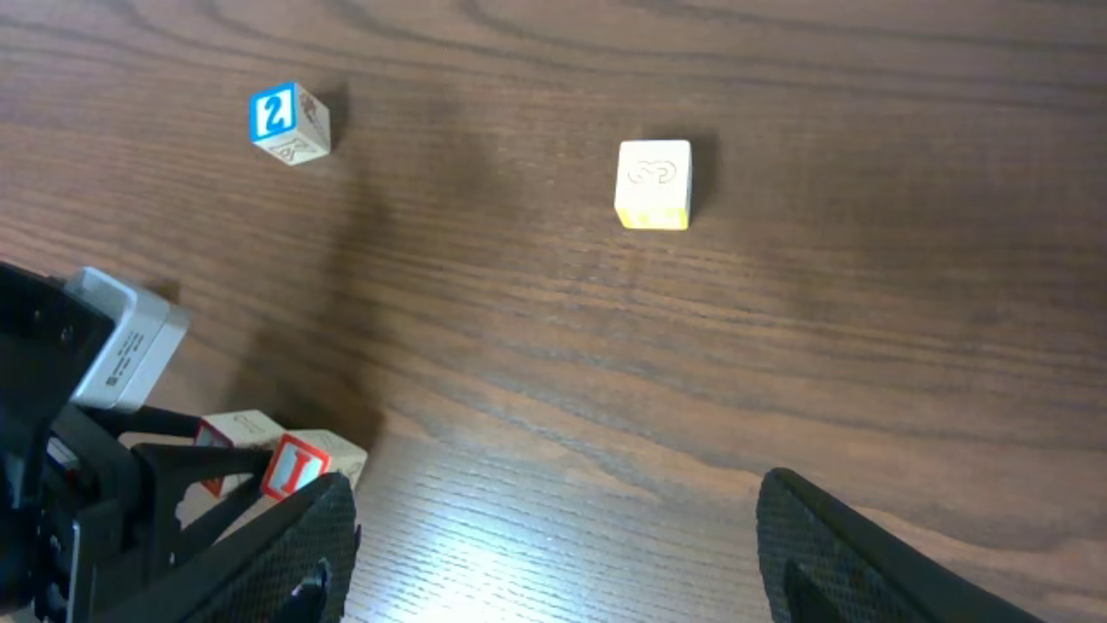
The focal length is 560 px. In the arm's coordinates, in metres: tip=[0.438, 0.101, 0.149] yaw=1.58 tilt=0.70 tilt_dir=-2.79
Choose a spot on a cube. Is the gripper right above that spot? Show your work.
Cube: at (654, 161)
Where the gripper would land: (648, 468)
Gap right in the image ≈ 0.010 m
Gap up in the image ≈ 0.127 m
Image right, in the arm's axes = (cos(yaw), sin(yaw)) = (cos(1.58), sin(1.58)) = (-0.009, 1.000)
Image up, in the arm's axes = (-sin(yaw), cos(yaw)) = (-1.000, -0.009)
Move = gap right × image right + gap up × image up = 0.010 × (-0.009, 1.000) + 0.127 × (-1.000, -0.009) = (-0.127, 0.009) m
Target = tip + move = (0.438, 0.101) + (-0.127, 0.009) = (0.311, 0.110) m
Length of the move = √((-0.127)² + 0.009²) = 0.127 m
Lined up (within 0.02 m)? 0.127 ≥ 0.02, so no
